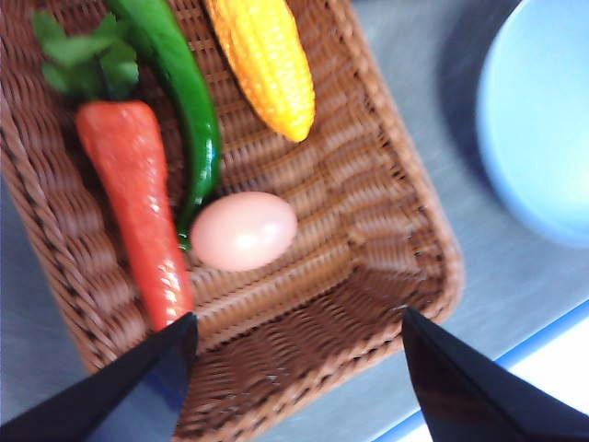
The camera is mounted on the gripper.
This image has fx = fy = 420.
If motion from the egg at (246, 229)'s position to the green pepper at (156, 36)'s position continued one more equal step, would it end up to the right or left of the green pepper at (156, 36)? left
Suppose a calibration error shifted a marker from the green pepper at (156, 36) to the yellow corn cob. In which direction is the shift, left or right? right
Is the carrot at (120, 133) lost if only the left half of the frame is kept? no
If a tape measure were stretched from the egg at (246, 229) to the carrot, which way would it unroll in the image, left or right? left
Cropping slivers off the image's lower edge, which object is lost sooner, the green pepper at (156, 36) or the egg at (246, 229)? the egg
